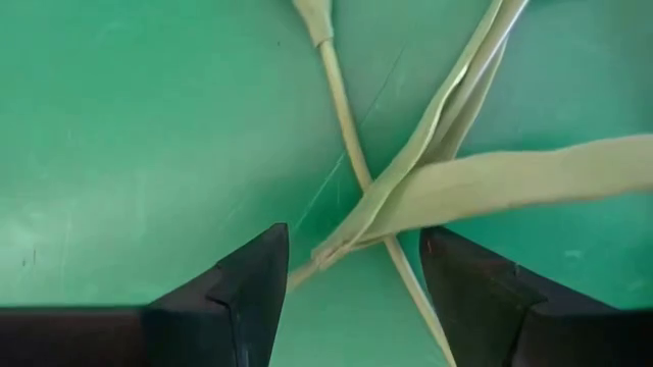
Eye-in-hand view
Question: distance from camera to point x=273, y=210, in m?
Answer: 0.118 m

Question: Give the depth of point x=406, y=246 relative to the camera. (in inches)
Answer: 4.4 in

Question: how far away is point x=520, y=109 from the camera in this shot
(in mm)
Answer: 97 mm

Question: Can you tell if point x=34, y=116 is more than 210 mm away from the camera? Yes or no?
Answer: No

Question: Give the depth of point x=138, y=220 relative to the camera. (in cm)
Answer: 12.9 cm

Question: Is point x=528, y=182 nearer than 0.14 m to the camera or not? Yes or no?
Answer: Yes

